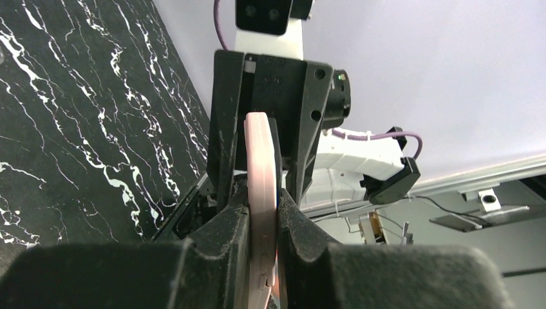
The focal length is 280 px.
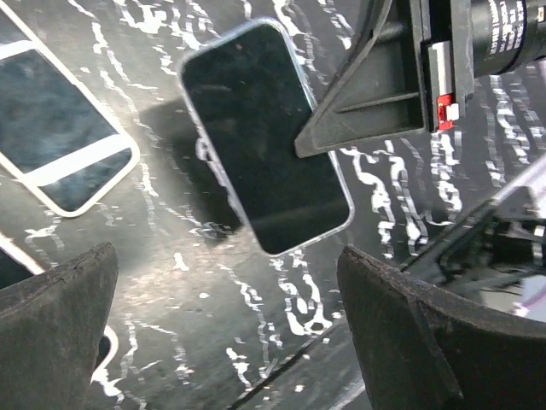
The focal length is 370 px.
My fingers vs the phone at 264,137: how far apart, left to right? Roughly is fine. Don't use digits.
right: two centimetres
